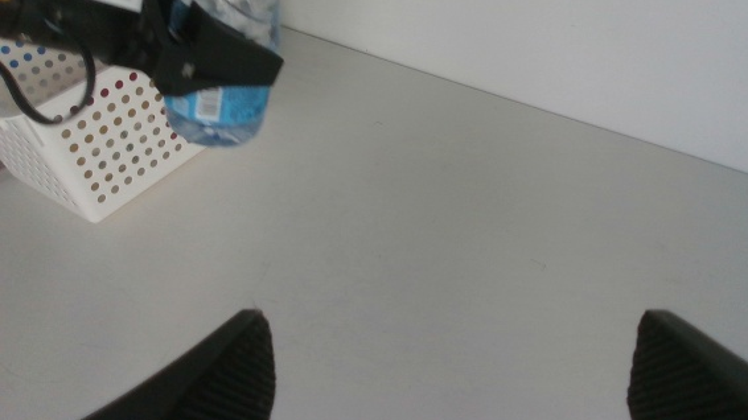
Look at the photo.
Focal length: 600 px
left or right of the jaws: the bottle near column 235, row 32 left
Along the tool's pointing axis, how far past the tip is the bottle near column 235, row 32? Answer in cm. approximately 26.4 centimeters
